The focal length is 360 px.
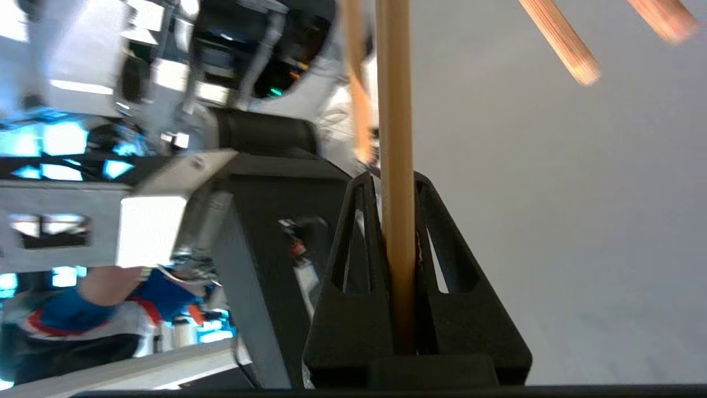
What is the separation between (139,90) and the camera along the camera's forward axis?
364 mm

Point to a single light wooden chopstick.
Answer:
[396, 138]

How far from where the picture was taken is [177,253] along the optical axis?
0.442 meters

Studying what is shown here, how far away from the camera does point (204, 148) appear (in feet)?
1.510

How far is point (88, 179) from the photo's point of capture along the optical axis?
12.36 inches
